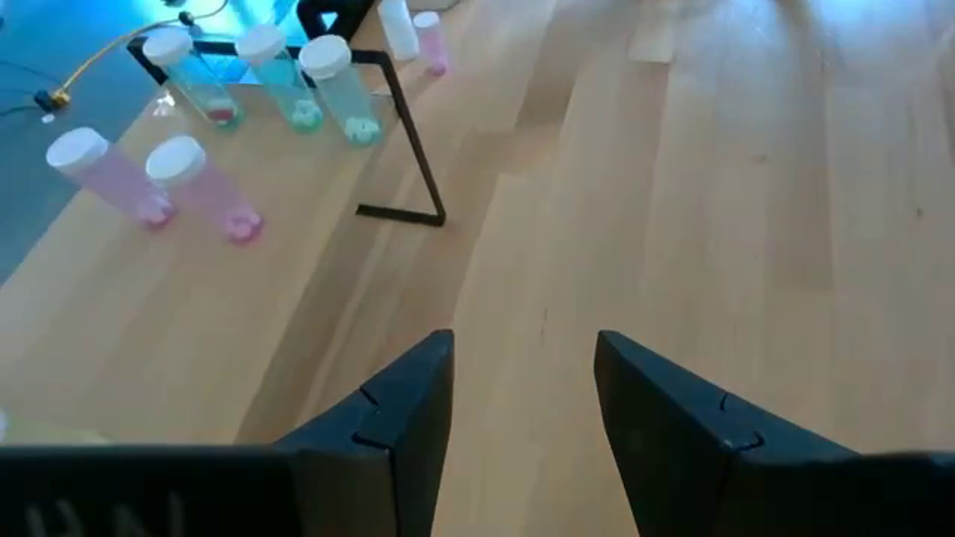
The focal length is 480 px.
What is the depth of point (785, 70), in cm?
47.9
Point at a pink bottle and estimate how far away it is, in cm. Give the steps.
Pixel: (87, 158)
Edges: (100, 197), (126, 157)
Size in the image = sqrt((126 - 100)^2 + (197 - 157)^2) = 48 px
True size: about 2.6 cm
Depth = focal length * true size / size in the image = 480 * 2.6 / 48 = 26.0 cm
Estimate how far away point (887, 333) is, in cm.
34.5
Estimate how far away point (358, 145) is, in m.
0.303
